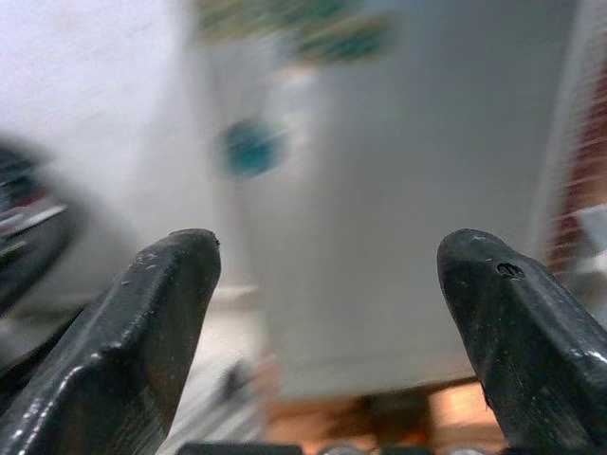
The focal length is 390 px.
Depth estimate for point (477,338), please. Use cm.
Looks like 8.4 centimeters.
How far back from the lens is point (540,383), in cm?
It's roughly 6.3 centimeters from the lens.
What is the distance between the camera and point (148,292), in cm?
The depth is 6.6 centimeters.
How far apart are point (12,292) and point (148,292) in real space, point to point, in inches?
Best guess: 36.7 inches.
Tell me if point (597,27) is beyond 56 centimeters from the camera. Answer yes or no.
No
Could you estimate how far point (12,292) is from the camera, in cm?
I'd say 78.3 centimeters.
